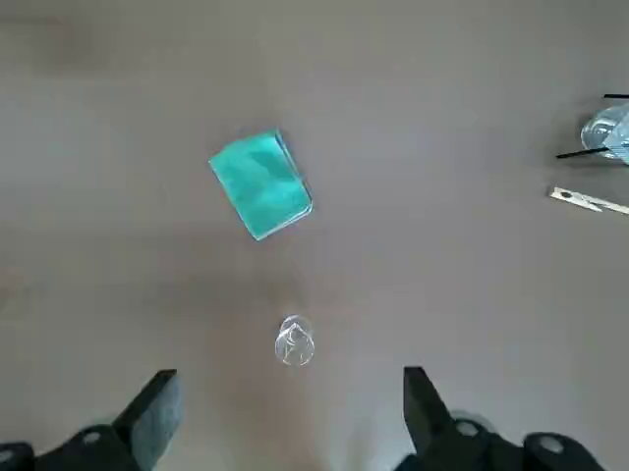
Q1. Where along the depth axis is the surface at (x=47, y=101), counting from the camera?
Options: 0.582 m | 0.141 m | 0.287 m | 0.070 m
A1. 0.582 m

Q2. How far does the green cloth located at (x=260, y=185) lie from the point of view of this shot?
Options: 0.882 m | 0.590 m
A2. 0.590 m

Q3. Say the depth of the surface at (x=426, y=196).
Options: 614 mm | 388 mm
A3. 614 mm

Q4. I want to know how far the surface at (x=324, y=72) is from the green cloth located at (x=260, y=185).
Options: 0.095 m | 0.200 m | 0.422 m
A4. 0.200 m

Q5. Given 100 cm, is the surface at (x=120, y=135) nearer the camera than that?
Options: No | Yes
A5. Yes

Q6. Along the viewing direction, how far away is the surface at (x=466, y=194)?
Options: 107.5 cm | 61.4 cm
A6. 61.4 cm

